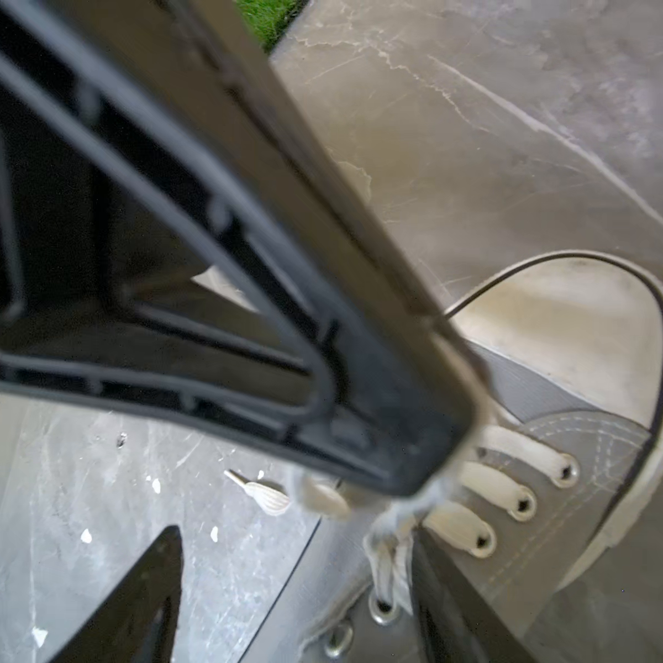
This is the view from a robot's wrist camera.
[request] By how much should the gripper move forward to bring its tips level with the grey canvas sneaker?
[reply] approx. 5.6 cm
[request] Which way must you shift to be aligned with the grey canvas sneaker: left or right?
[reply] right
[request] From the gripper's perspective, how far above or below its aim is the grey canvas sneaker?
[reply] 3.2 cm up
